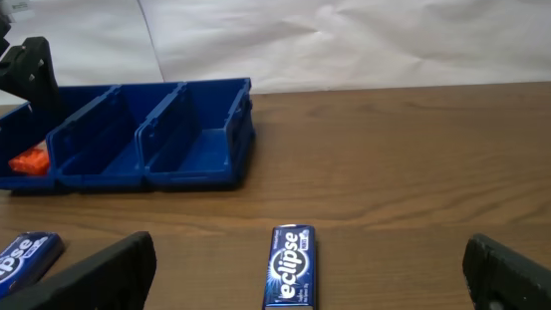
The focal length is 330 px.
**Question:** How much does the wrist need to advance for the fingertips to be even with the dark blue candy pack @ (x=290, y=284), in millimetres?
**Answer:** 87 mm

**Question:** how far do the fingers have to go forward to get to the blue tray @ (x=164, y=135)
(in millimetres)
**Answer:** 265 mm

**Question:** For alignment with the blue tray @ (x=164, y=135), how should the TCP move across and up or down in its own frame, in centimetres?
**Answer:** left 18.1 cm; down 11.2 cm

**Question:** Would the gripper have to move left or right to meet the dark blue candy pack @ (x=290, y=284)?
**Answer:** left

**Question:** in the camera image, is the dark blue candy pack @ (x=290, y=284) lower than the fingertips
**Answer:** yes

